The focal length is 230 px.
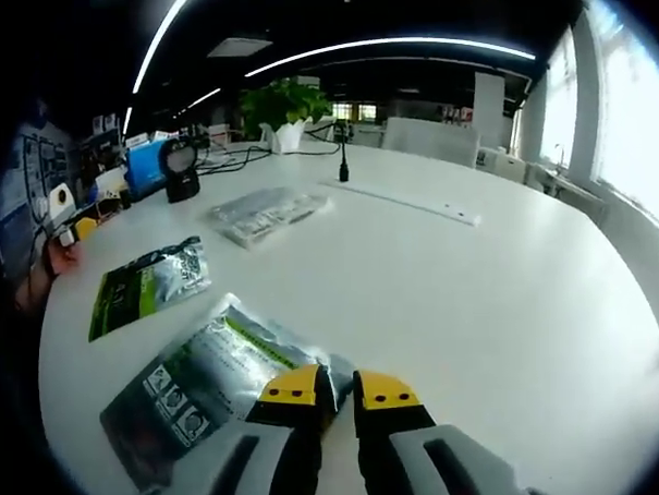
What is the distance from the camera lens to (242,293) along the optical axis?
0.181 meters

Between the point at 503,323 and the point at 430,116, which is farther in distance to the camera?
the point at 430,116

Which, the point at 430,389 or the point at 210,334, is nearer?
the point at 430,389

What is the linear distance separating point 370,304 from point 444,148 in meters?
0.912

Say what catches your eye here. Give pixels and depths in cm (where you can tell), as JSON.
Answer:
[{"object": "flat foil pouch", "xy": [209, 376], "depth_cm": 10.9}, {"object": "white table", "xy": [510, 306], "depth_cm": 15.1}, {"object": "black scanner stand", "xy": [182, 169], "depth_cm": 38.5}, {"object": "clear wrapped packet", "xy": [268, 213]}, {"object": "blue box", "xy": [149, 167]}]

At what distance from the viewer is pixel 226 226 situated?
0.275 metres

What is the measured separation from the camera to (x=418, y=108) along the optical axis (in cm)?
437.5

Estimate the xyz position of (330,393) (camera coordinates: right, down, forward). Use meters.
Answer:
(-0.001, 0.079, 0.109)

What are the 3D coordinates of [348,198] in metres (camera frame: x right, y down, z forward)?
(0.028, -0.076, 0.357)

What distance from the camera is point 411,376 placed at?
0.377ft

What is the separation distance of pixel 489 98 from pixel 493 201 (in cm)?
507.2

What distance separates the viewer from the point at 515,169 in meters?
1.788

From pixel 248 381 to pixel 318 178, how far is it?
16.61 inches

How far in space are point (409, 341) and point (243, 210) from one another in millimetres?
263

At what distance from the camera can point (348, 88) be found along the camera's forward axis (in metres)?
4.669

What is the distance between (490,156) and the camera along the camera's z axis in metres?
2.046

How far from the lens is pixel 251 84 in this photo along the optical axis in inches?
175.26
